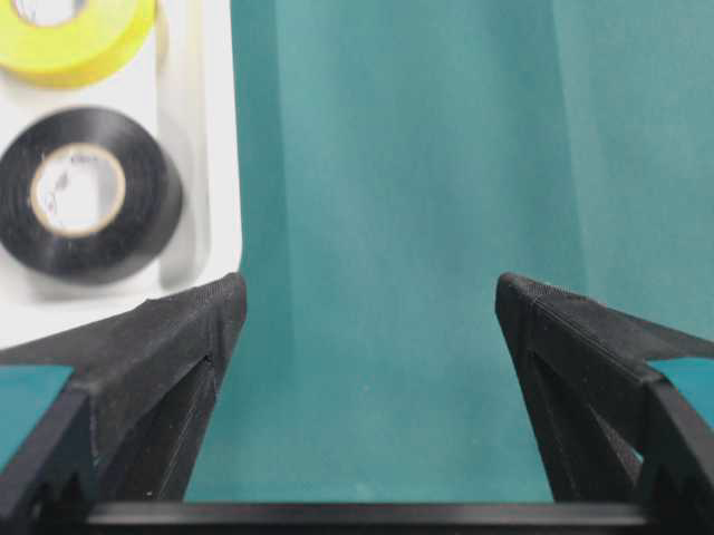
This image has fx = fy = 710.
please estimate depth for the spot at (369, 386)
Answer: Around 26.8 centimeters.
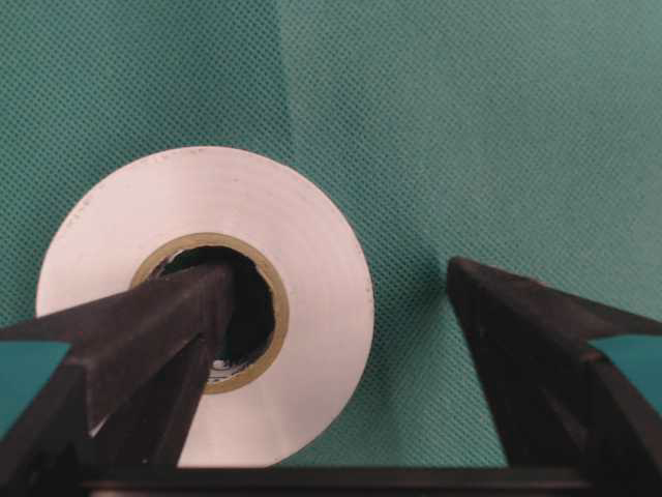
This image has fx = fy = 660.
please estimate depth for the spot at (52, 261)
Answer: Around 14.7 centimeters.
